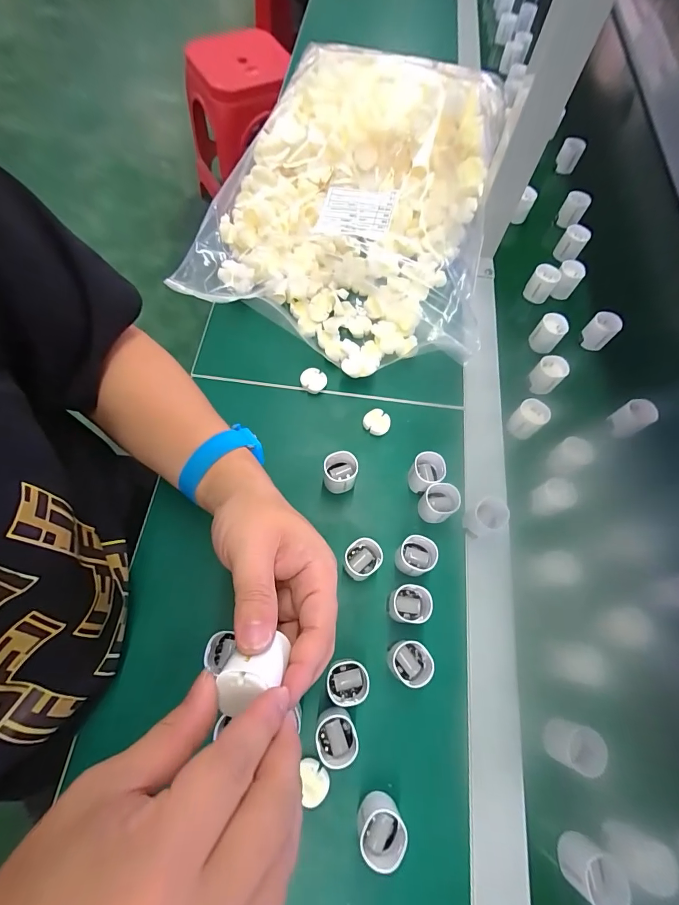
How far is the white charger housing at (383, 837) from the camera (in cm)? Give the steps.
Edge pixels: (378, 790), (386, 875)
Physical span ≈ 5.8 cm
Apparent span = √((386 - 378)² + (875 - 790)²) = 85 px
Focal length ≈ 400 px
Depth = focal length · physical span / apparent span = 400 · 5.8 / 85 = 27.3 cm
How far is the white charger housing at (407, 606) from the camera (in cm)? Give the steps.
Edge pixels: (388, 605), (433, 605)
Physical span ≈ 3.7 cm
Apparent span = 433 - 388 = 45 px
Depth = focal length · physical span / apparent span = 400 · 3.7 / 45 = 32.9 cm
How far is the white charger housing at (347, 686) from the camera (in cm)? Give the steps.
Edge pixels: (348, 659), (348, 707)
Physical span ≈ 3.7 cm
Apparent span = 707 - 659 = 48 px
Depth = focal length · physical span / apparent span = 400 · 3.7 / 48 = 30.8 cm
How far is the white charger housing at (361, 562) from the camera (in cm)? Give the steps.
Edge pixels: (362, 537), (362, 581)
Physical span ≈ 3.8 cm
Apparent span = 581 - 537 = 44 px
Depth = focal length · physical span / apparent span = 400 · 3.8 / 44 = 34.5 cm
